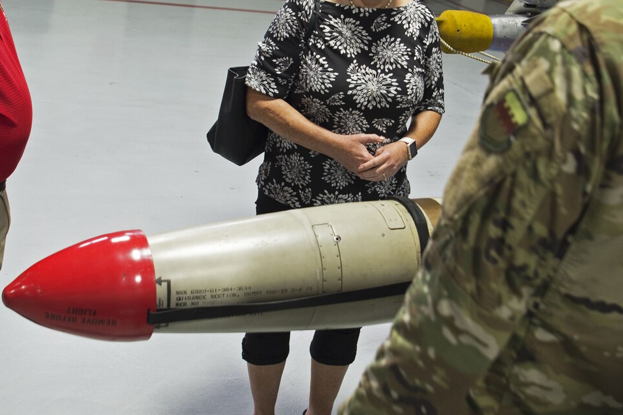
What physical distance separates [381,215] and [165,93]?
14.4 feet

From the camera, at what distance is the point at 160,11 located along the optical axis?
961cm

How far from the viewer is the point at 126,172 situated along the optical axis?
4975 mm

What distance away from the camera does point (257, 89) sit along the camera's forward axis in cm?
251

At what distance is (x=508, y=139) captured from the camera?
117 cm

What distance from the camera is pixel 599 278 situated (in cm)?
124

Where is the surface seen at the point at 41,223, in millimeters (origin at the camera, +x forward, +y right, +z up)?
(4253, -1286, -73)

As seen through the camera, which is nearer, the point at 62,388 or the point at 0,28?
the point at 0,28

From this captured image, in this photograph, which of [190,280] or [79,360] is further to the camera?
[79,360]

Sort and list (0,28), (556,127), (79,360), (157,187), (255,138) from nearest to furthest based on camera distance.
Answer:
(556,127) < (0,28) < (255,138) < (79,360) < (157,187)

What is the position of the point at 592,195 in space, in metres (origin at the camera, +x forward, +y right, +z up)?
(1.22, 0.41, 0.02)

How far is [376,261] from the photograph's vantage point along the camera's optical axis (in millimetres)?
2414

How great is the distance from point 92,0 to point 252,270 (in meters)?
8.07

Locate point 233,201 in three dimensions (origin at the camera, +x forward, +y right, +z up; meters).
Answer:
(4.85, -0.43, 0.04)

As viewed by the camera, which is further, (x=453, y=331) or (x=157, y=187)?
(x=157, y=187)

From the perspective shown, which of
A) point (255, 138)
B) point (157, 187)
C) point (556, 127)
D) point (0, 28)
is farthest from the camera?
point (157, 187)

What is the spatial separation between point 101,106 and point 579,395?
518 cm

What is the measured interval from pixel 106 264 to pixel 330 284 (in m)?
0.59

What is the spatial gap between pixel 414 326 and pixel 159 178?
12.5 feet

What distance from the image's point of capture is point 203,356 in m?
3.43

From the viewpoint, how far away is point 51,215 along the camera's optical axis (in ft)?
14.3

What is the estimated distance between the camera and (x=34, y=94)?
6090mm

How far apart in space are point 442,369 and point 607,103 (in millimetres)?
462
